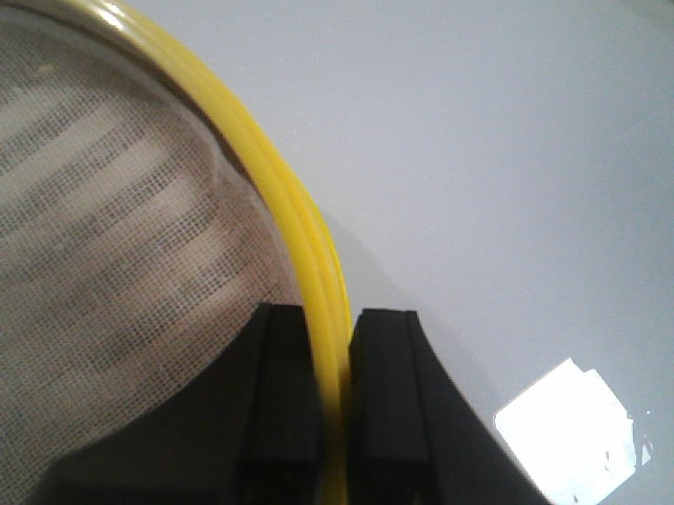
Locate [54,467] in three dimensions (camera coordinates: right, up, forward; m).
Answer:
(-0.034, -0.029, 0.062)

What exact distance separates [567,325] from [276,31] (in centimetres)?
20.0

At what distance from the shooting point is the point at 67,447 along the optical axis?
152mm

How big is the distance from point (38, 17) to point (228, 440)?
149 mm

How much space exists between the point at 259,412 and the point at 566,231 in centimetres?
20.1

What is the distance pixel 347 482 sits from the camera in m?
0.085

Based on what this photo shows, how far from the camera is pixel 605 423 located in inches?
8.59

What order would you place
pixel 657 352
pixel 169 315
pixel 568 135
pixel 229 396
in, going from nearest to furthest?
pixel 229 396 < pixel 169 315 < pixel 657 352 < pixel 568 135

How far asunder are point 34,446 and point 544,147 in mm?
237

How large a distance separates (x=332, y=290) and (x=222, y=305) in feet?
0.211

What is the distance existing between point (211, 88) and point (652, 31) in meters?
0.257

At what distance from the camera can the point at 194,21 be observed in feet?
0.880

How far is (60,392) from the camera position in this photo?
0.155 metres

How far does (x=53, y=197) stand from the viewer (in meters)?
0.162

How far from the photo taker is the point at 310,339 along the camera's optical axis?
0.100m

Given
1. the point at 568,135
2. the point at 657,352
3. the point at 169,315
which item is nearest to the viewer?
the point at 169,315

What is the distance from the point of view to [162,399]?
0.501ft

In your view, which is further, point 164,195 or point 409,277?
point 409,277

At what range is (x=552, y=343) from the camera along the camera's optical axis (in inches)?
8.93

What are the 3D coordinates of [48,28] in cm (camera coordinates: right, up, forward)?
(-8.9, 6.2, 16.1)

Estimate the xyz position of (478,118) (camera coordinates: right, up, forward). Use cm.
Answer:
(6.9, 5.5, 25.5)

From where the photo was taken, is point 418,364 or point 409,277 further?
point 409,277

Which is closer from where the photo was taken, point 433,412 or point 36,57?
point 433,412
